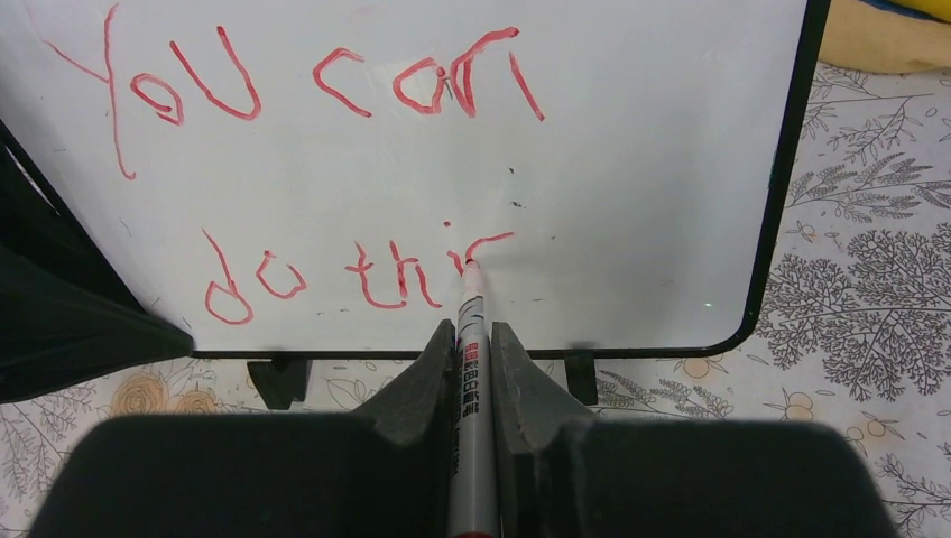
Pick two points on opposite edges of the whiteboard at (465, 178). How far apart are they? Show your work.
Physical size ≈ 29.7 cm
Edge pixels: (44, 178), (787, 178)
Size in the image = 787 − 44 = 743 px
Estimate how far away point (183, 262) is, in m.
0.226
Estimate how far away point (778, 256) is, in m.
0.246
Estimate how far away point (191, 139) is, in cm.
18.6
